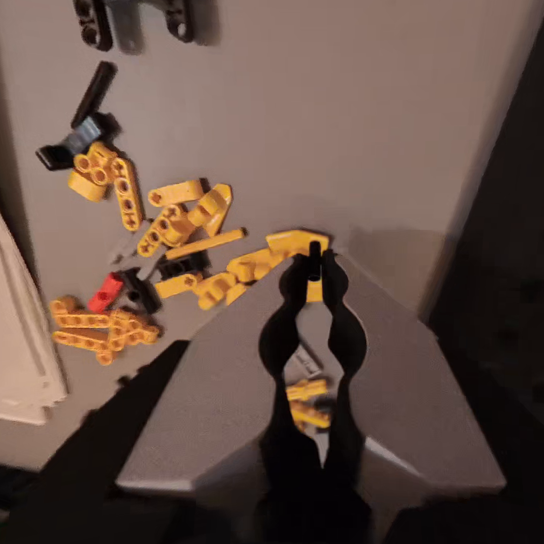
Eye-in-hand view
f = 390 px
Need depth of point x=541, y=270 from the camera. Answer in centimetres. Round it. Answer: 14 cm or so.
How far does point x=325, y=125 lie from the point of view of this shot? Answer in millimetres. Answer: Approximately 161 mm.
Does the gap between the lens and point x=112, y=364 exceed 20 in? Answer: Nope.
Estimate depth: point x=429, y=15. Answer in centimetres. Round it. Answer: Estimated at 14 cm.
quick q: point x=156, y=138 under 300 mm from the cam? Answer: Yep.
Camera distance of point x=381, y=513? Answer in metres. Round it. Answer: Maybe 0.07 m.
